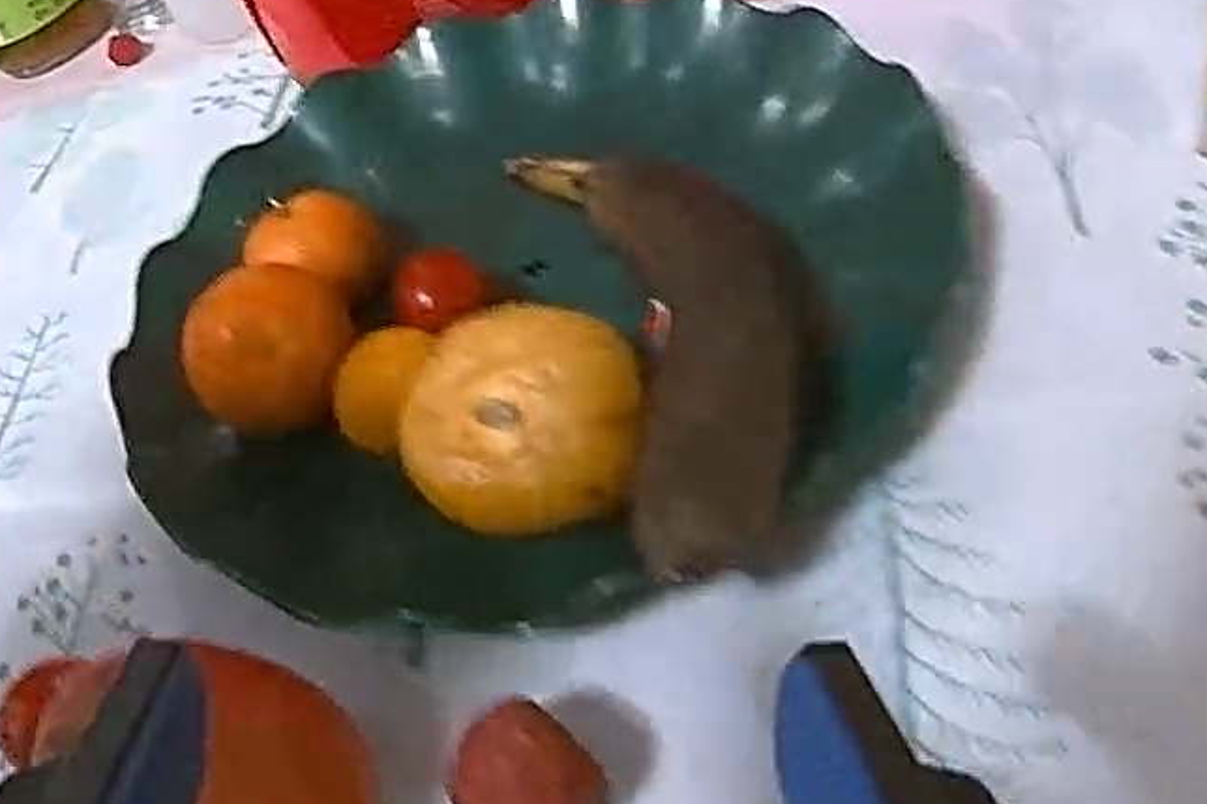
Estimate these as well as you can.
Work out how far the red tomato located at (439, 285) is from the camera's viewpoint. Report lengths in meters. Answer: 0.301 m
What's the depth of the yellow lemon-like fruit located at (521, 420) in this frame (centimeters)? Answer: 23.8 cm
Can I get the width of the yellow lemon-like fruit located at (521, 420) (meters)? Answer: 0.052 m
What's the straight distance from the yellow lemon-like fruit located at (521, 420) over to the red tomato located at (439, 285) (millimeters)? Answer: 74 mm
